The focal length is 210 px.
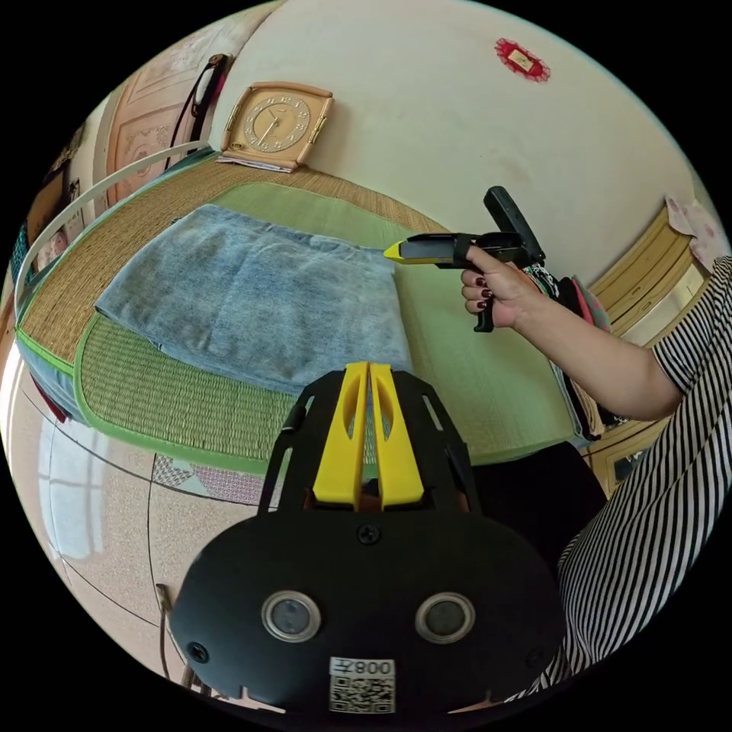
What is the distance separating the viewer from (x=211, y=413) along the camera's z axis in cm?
18.4

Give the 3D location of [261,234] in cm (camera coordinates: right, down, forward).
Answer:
(-17.7, -22.4, 27.5)

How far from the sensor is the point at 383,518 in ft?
0.166

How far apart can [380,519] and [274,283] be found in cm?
27.4

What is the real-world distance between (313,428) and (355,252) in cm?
38.6

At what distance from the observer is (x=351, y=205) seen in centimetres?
57.9

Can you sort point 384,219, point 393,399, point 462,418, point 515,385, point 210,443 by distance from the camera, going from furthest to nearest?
point 384,219 → point 515,385 → point 462,418 → point 210,443 → point 393,399

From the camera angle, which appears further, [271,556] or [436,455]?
[436,455]

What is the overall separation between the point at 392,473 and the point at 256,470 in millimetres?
177

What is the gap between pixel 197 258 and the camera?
201 millimetres

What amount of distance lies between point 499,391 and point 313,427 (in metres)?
0.435

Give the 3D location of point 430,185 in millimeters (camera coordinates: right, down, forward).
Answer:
(275, -864, 735)

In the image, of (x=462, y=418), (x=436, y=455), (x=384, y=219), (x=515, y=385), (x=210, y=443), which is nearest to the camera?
(x=436, y=455)

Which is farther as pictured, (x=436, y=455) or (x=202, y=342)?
(x=202, y=342)

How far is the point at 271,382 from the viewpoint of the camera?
0.211 metres

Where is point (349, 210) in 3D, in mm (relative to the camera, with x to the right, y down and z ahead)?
(-66, -508, 554)

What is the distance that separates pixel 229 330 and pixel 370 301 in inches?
7.87

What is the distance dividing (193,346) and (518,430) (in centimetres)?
54.8

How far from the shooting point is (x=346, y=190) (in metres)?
0.647

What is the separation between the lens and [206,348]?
17.8 cm

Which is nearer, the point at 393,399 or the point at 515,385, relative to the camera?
the point at 393,399

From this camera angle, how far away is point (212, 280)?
205 mm

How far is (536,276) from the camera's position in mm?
788
